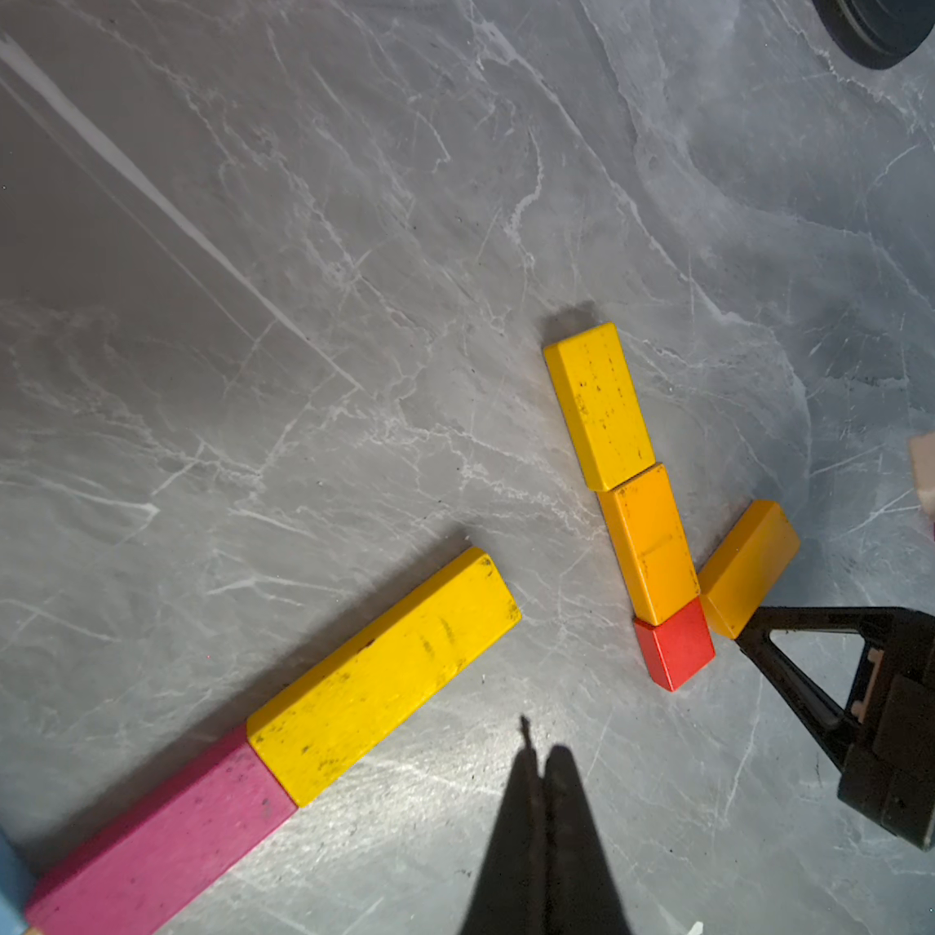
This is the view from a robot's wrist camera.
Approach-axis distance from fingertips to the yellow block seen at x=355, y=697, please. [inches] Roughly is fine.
3 inches
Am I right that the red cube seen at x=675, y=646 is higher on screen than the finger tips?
yes
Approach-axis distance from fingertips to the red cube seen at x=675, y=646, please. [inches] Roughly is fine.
5 inches
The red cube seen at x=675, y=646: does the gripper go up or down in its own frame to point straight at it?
down
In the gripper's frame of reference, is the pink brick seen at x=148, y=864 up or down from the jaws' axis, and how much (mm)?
down by 76 millimetres
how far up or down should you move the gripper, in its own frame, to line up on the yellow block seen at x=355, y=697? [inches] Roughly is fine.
down by 2 inches
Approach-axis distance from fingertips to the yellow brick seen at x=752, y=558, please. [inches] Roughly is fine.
6 inches
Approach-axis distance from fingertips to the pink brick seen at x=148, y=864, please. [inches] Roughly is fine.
1 inch
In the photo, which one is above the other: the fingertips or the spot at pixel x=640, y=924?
the fingertips
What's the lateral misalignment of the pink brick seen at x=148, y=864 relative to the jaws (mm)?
left by 113 millimetres
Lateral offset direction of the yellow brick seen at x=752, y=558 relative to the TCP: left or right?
right
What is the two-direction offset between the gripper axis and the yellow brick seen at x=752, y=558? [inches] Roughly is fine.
right by 4 inches, down by 3 inches
